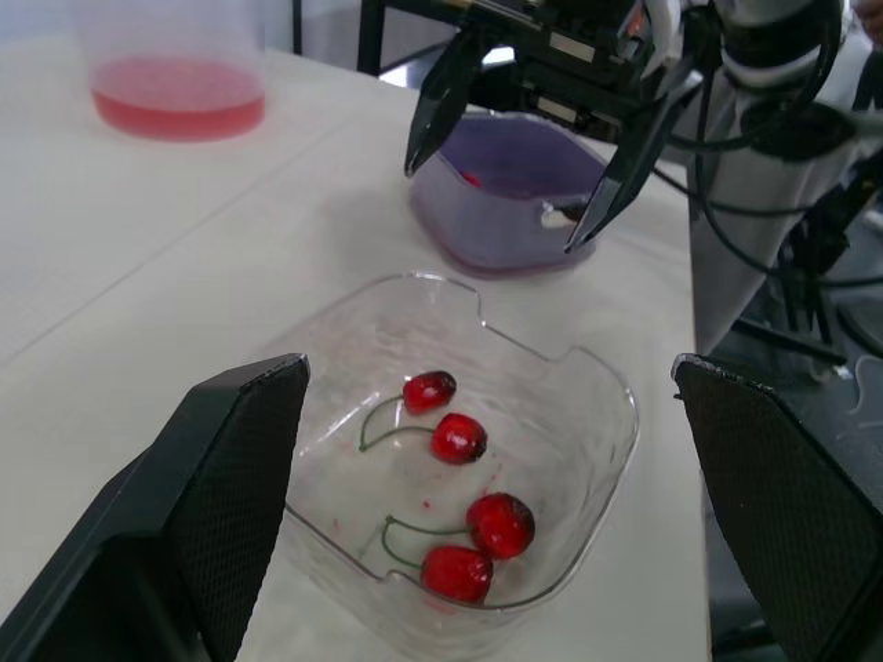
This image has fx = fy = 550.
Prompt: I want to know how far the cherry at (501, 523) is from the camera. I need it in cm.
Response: Somewhere near 24.8 centimetres.

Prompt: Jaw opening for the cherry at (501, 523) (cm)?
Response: Around 2.9 centimetres, I'd say.

